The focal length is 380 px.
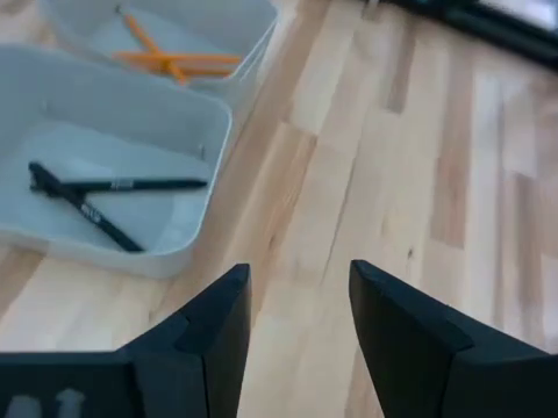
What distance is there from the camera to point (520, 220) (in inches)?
16.73

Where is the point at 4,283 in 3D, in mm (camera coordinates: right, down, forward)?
(-207, 56, 272)

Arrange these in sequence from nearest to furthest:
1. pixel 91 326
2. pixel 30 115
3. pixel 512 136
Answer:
pixel 91 326
pixel 30 115
pixel 512 136

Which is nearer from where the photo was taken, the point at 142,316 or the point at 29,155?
the point at 142,316

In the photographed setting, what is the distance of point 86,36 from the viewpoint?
1.260 ft

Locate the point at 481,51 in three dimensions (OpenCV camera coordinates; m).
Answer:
(0.297, -0.231, 0.563)

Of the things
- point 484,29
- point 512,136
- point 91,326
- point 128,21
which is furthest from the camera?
point 484,29

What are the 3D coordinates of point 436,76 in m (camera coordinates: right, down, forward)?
(0.210, -0.178, 0.512)

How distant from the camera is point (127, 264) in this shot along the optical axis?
0.268 meters

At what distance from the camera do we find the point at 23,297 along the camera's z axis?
0.889ft

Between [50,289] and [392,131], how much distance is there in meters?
0.379

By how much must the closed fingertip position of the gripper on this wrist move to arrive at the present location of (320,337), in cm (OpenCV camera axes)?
(2.8, 8.6, 20.1)

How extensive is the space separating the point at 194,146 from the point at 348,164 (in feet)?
0.532

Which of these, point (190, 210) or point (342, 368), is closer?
point (342, 368)

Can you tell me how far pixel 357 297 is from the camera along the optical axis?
0.099 m

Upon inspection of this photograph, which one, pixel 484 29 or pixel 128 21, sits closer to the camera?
pixel 128 21

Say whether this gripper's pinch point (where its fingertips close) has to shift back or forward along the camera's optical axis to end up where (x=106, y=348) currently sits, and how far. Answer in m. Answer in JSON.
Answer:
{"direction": "forward", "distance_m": 0.159}

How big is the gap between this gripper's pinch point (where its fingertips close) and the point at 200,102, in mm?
231

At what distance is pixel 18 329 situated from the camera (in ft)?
0.855

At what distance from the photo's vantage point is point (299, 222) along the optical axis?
14.08 inches

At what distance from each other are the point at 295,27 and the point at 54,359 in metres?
0.524

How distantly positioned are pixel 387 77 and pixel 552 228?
260mm

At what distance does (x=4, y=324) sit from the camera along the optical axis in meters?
0.260

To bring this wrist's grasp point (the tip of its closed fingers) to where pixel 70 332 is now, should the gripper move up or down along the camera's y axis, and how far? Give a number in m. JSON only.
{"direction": "down", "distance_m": 0.071}

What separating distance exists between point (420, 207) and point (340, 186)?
8.9cm

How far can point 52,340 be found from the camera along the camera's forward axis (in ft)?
0.862

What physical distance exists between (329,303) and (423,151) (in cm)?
22.3
